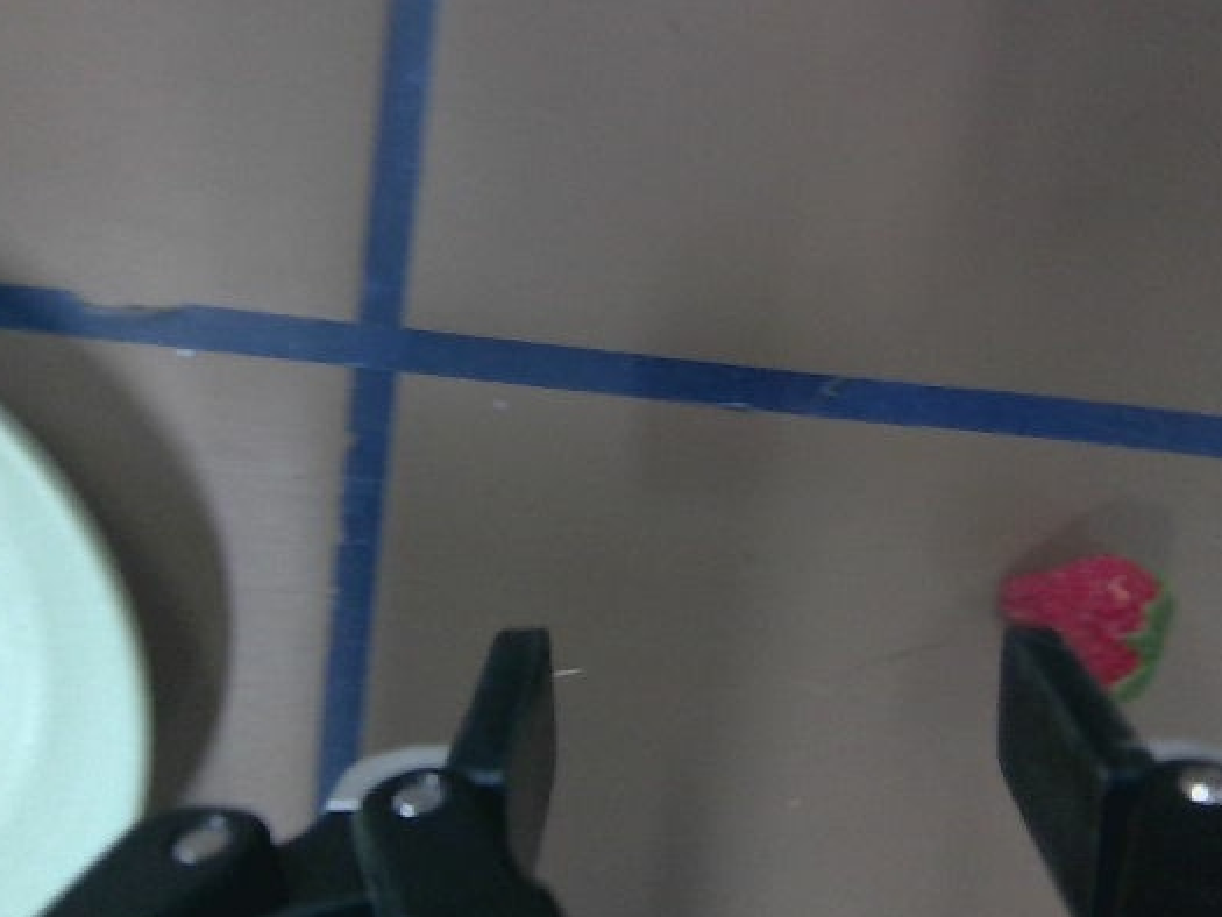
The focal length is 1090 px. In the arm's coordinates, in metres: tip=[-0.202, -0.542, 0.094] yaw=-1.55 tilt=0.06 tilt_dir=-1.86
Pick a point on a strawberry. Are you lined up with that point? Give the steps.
Strawberry: pixel (1106, 603)
Spot straight below the gripper: (734, 502)
Offset right in the picture ≈ 0.081 m
Offset up in the picture ≈ -0.021 m
Picture right, in the arm's axes = (cos(yaw), sin(yaw)) = (cos(-1.55), sin(-1.55)) = (0.021, -1.000)
Picture up, in the arm's axes = (-sin(yaw), cos(yaw)) = (1.000, 0.021)
Move = offset right · picture right + offset up · picture up = 0.081 · (0.021, -1.000) + (-0.021) · (1.000, 0.021) = (-0.019, -0.081) m
New position = tip + move = (-0.202, -0.542) + (-0.019, -0.081) = (-0.221, -0.623) m
Distance to move = √((-0.019)² + (-0.081)²) = 0.083 m
Lined up (within 0.02 m)? 0.083 ≥ 0.02, so no
